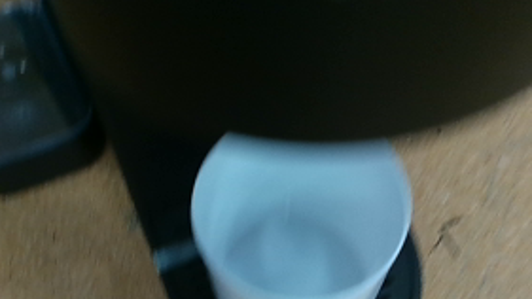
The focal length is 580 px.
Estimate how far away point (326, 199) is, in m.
0.254
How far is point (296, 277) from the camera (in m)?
0.265
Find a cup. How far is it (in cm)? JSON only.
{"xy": [301, 224], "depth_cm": 26.8}
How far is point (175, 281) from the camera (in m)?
0.272
